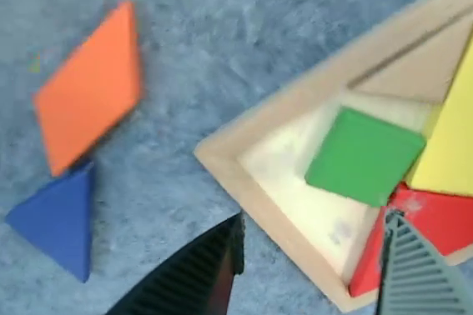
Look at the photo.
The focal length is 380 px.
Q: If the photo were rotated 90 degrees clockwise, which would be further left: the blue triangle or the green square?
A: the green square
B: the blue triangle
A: B
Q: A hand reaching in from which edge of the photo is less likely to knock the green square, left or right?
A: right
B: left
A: B
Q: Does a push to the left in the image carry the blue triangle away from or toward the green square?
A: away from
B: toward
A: A
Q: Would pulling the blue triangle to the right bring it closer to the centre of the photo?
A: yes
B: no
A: A
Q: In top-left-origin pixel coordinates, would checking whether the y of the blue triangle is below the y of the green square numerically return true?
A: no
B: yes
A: A
